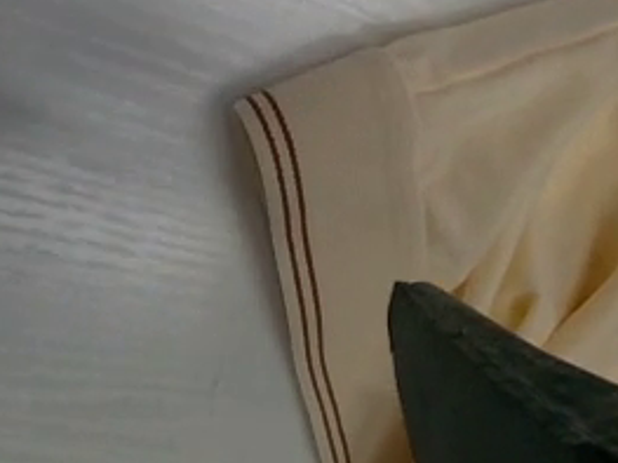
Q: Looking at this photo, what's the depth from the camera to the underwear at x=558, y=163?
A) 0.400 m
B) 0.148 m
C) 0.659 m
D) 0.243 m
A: D)
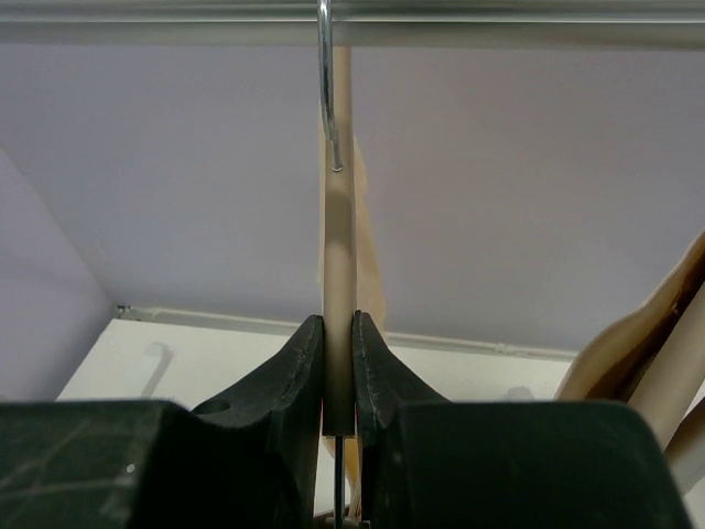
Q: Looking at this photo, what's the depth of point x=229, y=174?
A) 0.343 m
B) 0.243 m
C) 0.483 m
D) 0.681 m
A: C)
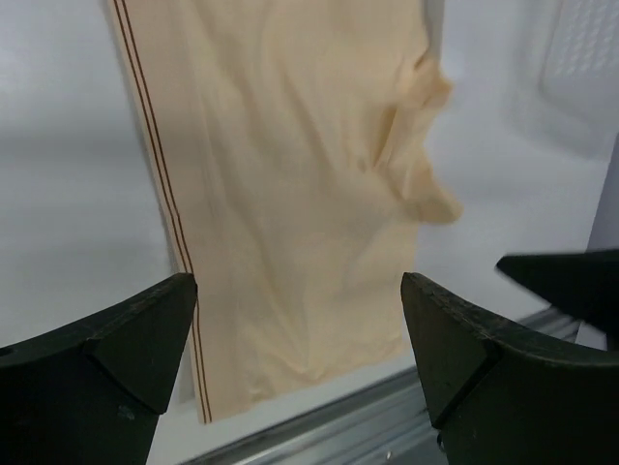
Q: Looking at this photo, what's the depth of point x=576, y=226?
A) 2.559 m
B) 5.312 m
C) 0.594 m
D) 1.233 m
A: C)
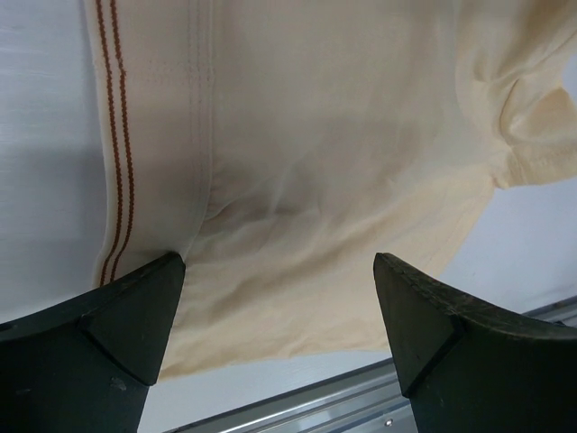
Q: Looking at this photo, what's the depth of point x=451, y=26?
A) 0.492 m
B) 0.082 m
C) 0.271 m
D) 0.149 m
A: D)
